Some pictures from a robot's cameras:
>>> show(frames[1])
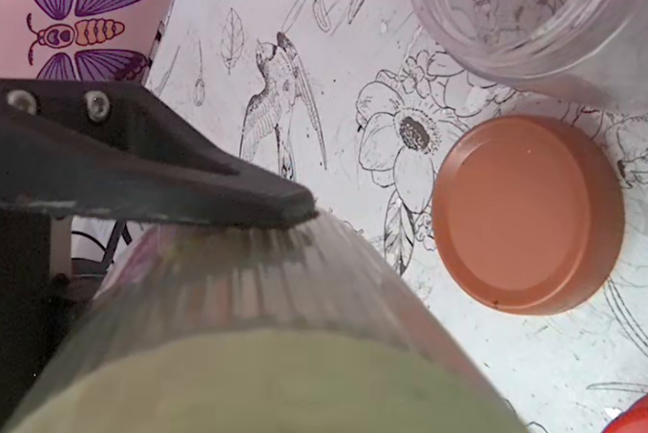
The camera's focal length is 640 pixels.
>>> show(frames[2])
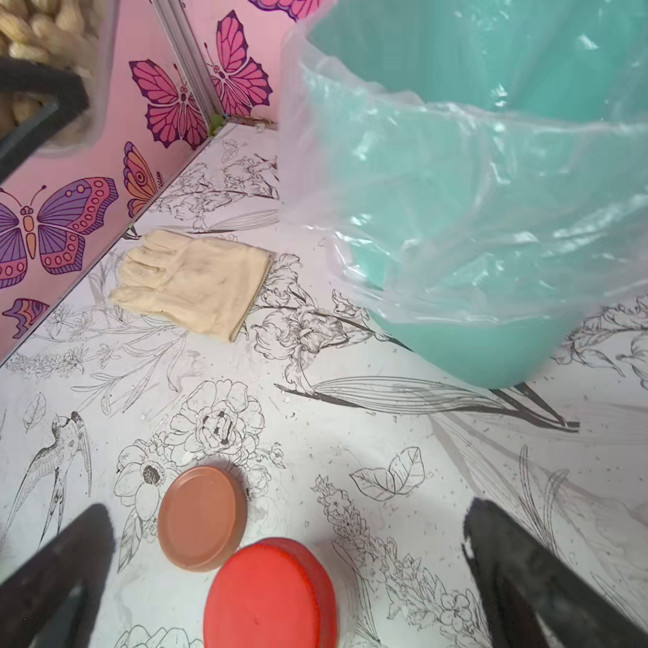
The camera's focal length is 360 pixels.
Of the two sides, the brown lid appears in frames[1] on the right.
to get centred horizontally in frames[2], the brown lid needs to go right.
